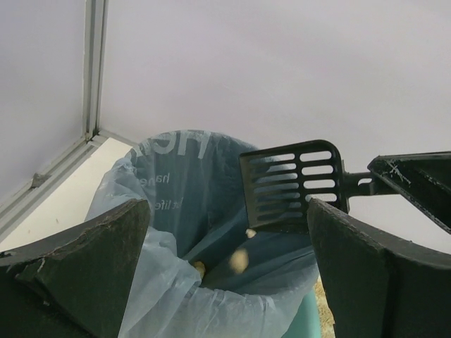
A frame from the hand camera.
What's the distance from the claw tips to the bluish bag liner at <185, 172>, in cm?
24.3 centimeters
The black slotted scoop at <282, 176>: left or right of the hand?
right
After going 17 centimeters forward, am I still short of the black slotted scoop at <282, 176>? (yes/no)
no
